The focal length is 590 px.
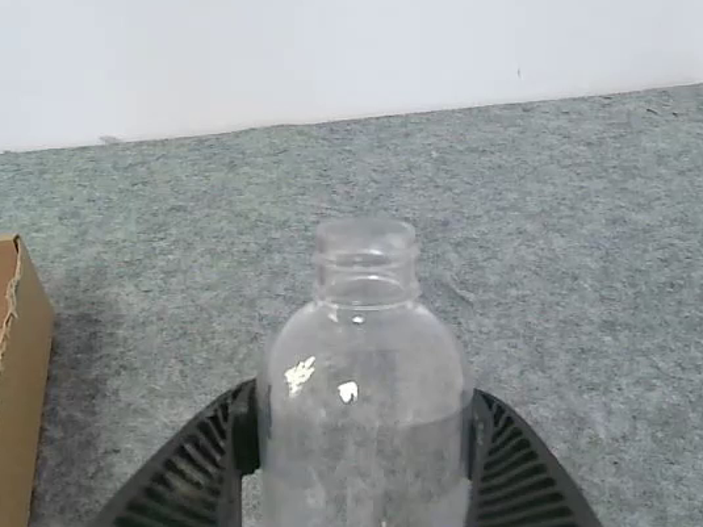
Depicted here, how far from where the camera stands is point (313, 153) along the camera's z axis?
1.329 ft

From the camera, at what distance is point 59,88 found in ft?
1.288

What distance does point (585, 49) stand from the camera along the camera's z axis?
1.466 feet

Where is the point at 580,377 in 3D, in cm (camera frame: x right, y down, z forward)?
(10.6, 5.3, 27.0)

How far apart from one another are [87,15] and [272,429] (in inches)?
13.39

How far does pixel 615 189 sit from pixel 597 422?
0.595ft

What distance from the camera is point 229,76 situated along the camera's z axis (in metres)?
0.407

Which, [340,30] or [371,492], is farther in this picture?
[340,30]

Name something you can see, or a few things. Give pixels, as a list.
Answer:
- clear bottle (360, 360)

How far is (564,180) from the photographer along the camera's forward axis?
1.260 ft

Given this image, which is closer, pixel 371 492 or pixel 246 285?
pixel 371 492

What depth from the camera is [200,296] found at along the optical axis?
307mm

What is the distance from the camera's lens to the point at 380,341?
12.1cm

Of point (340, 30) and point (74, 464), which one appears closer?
point (74, 464)

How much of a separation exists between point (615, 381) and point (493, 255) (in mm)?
95

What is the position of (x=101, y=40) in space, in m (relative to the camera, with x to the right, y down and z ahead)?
(-0.154, -0.138, 0.378)

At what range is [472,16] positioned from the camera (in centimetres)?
41.3

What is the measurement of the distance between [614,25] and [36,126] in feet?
1.360
